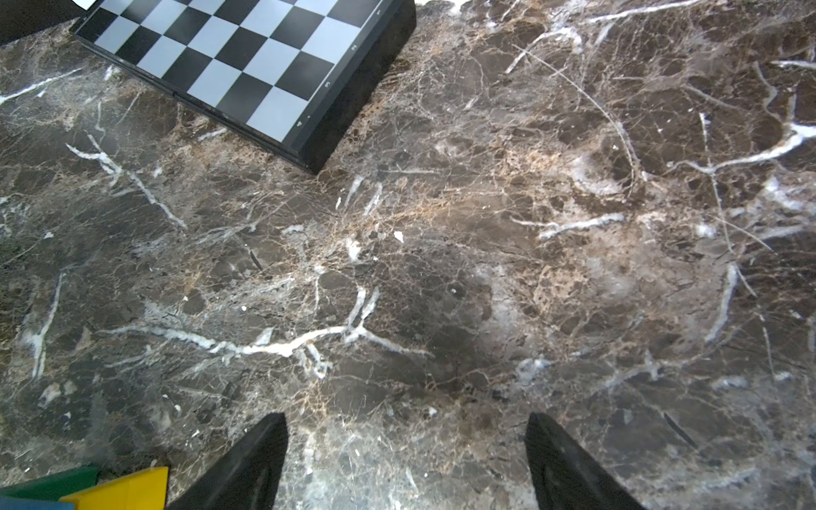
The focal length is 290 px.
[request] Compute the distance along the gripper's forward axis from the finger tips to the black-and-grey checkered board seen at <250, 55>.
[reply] 18.7cm
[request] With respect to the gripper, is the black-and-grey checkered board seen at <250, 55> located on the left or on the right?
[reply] Left
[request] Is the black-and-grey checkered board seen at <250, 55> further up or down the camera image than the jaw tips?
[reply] Up
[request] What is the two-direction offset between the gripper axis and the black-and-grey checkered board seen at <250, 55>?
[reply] Left: 11.4cm, then up: 12.0cm
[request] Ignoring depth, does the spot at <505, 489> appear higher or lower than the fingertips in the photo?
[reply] Lower
